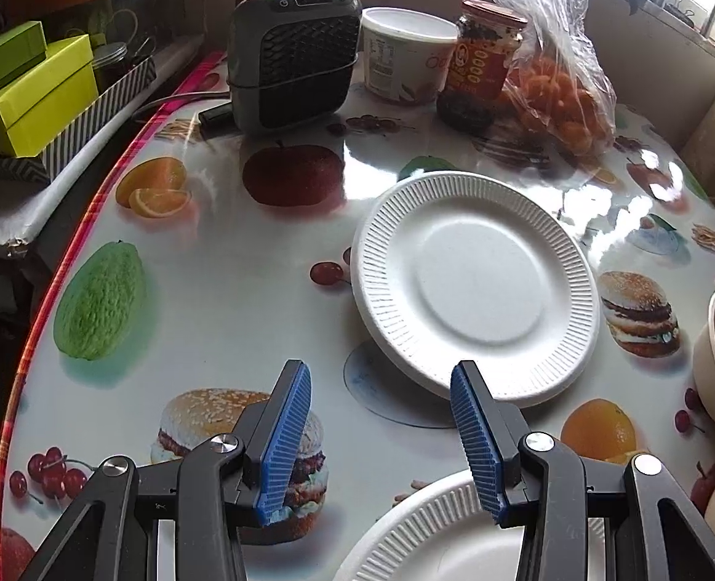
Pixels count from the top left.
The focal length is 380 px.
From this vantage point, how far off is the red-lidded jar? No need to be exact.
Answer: About 29 cm
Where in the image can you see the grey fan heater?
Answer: (291, 52)
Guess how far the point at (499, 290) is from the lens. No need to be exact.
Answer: About 24 cm
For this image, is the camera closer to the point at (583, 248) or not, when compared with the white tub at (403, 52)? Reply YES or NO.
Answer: YES
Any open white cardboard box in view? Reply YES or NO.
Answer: NO
